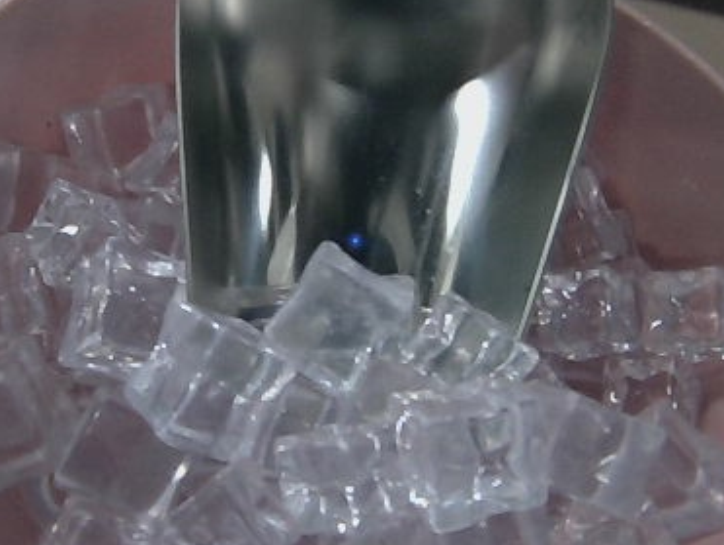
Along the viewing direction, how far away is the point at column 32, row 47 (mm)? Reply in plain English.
From the lens, the point at column 32, row 47 is about 211 mm away.
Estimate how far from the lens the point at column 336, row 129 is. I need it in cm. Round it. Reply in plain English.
The distance between the lens and the point at column 336, row 129 is 20 cm.
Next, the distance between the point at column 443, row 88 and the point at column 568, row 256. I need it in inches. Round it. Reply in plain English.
In the real scene, the point at column 443, row 88 and the point at column 568, row 256 are separated by 2 in, point to point.
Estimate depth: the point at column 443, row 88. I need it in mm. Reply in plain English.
The depth of the point at column 443, row 88 is 204 mm.
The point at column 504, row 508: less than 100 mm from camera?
no
